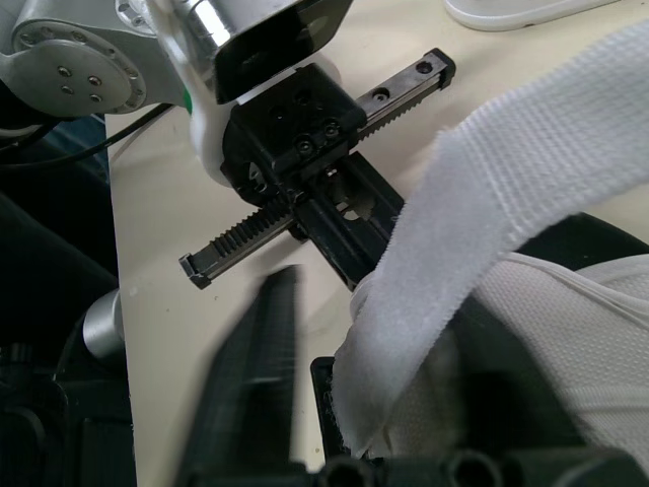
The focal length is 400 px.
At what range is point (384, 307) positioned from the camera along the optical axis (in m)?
0.07

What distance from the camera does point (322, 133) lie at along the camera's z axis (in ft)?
0.41

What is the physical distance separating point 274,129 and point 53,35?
0.350ft

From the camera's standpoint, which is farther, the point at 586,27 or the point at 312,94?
the point at 586,27

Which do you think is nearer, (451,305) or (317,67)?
(451,305)

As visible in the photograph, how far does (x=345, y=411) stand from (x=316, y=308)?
9.6 centimetres

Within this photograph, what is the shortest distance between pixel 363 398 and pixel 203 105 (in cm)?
10.3

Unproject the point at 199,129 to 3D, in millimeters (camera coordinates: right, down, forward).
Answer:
(-45, -42, 139)

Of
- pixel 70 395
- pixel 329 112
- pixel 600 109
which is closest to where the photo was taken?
pixel 600 109

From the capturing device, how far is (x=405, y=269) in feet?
0.23

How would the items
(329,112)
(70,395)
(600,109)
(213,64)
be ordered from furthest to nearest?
(70,395) > (329,112) > (213,64) > (600,109)

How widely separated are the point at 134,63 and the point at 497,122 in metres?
0.16

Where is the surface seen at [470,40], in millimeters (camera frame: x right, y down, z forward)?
(86, -123, 233)

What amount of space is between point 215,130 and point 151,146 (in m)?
0.17

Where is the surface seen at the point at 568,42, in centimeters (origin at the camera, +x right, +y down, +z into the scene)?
(12.7, -10.8, 20.5)

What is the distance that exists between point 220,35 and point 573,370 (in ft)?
0.37

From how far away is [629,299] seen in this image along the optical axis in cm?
9.5

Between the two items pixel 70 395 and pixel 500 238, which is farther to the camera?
pixel 70 395

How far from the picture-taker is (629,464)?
5.1cm

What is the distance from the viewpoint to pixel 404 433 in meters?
0.09

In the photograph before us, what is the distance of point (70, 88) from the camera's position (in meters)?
0.18

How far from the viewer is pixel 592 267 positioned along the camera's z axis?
0.11m

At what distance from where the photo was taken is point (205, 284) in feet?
0.49
